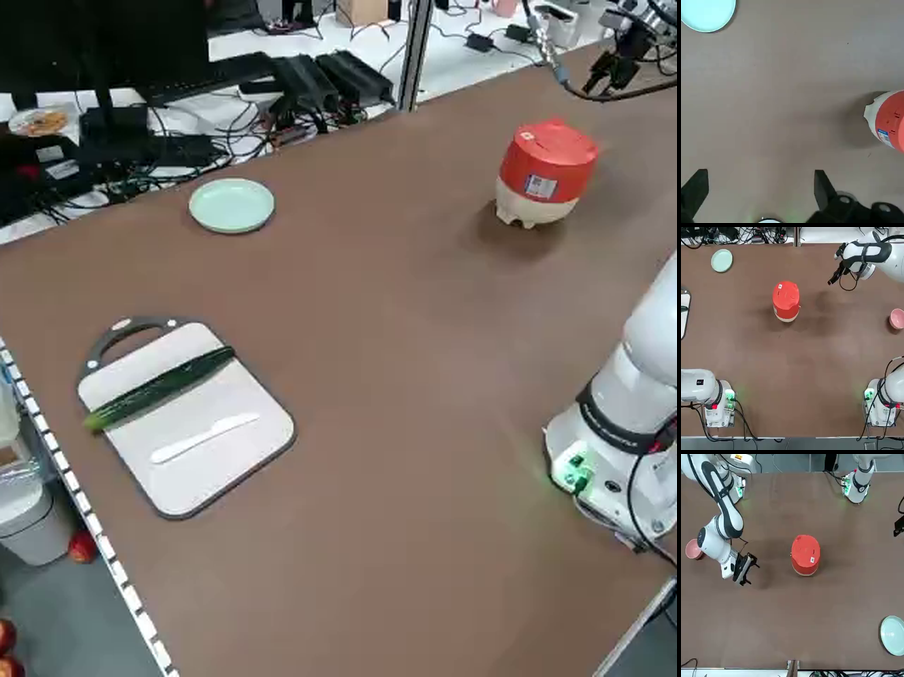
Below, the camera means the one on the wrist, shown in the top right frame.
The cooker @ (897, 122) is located 44 cm from the end effector's fingertips.
